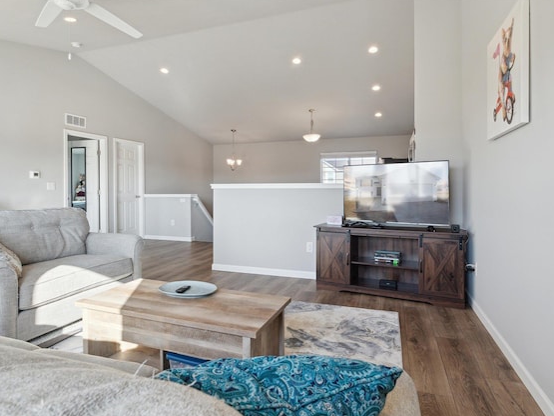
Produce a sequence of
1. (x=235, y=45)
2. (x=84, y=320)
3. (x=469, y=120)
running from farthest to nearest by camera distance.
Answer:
1. (x=235, y=45)
2. (x=469, y=120)
3. (x=84, y=320)

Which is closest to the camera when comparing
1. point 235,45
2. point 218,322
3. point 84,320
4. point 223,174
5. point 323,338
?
point 218,322

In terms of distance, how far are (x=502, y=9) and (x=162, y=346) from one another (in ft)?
9.89

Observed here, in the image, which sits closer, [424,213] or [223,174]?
[424,213]

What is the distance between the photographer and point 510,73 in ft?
7.01

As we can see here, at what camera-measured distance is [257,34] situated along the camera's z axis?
17.5 feet

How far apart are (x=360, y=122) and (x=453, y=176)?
4.92 metres

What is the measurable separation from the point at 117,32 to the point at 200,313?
504 cm

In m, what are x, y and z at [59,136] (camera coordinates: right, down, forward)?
(-3.67, -1.20, 5.76)

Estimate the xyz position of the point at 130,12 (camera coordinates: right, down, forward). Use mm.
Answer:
(-1922, -2553, 4483)

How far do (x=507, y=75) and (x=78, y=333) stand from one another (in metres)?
3.38

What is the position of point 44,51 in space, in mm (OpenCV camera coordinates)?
(-3725, -2500, 5460)

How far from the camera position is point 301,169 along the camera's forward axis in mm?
10163

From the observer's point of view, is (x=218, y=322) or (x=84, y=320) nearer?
(x=218, y=322)

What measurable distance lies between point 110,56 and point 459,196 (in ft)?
19.7

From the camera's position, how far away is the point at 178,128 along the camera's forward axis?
29.4 ft

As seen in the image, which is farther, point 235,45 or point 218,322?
point 235,45

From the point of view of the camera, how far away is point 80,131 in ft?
20.2

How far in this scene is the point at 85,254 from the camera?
306 cm

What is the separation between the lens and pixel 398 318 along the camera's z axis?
291cm

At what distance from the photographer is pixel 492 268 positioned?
8.56 ft

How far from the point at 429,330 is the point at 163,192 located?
23.1 feet

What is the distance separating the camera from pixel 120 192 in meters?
7.14
